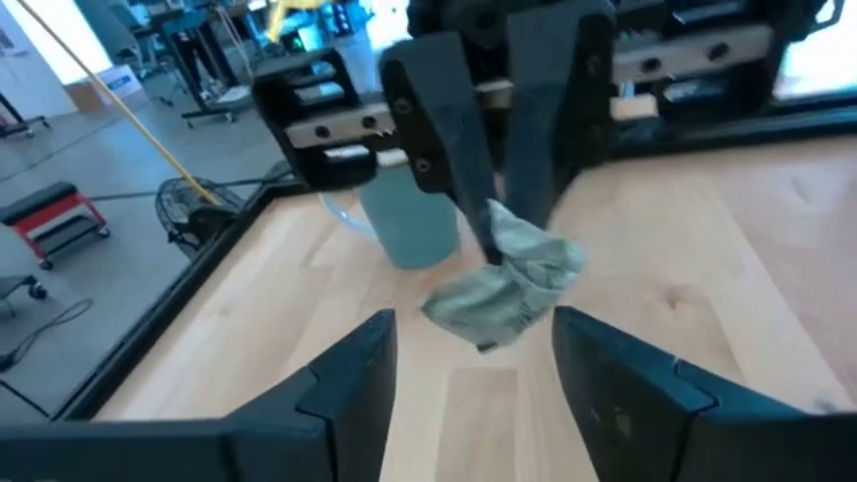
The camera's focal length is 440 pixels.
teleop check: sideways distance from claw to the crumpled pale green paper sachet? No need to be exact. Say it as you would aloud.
one centimetre right
